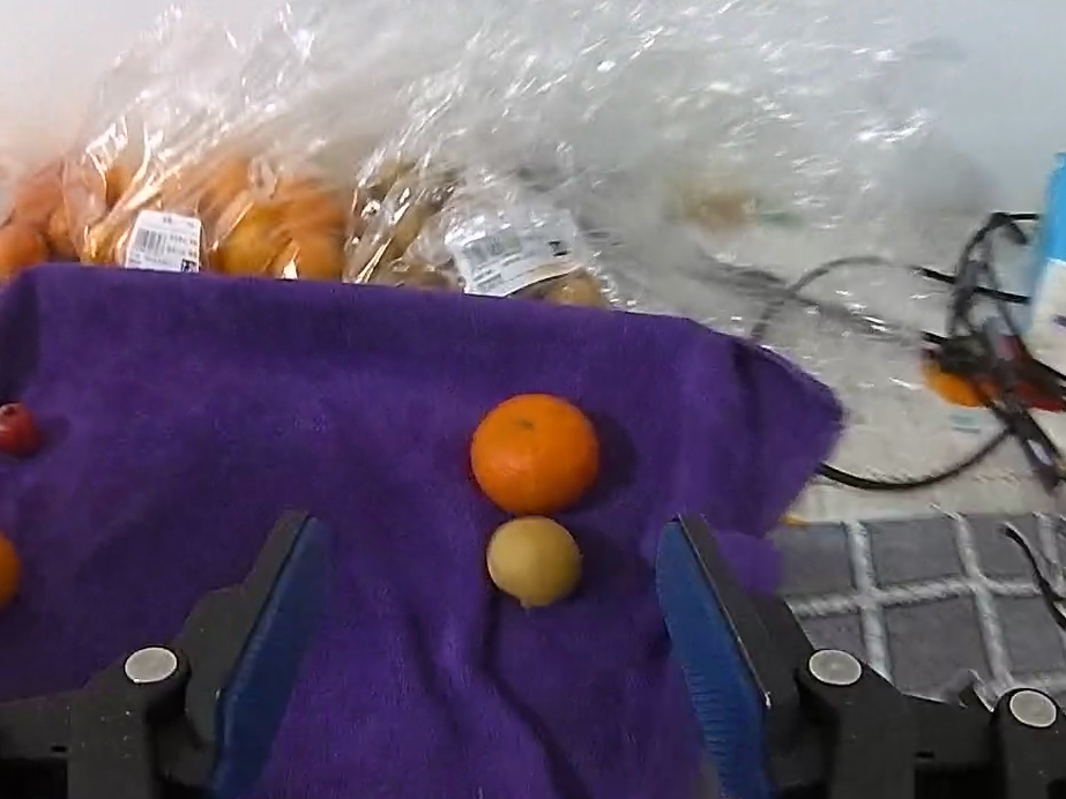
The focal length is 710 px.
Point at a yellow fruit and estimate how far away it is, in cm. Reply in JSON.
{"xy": [535, 559], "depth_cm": 19.6}
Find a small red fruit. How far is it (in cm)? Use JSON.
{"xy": [15, 426], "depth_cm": 25.3}
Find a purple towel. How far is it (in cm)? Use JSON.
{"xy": [270, 391], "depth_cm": 28.0}
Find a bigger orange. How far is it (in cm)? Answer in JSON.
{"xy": [535, 452], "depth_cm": 21.9}
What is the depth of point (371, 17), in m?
0.324
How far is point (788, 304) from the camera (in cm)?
29.3
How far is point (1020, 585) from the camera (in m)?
0.187
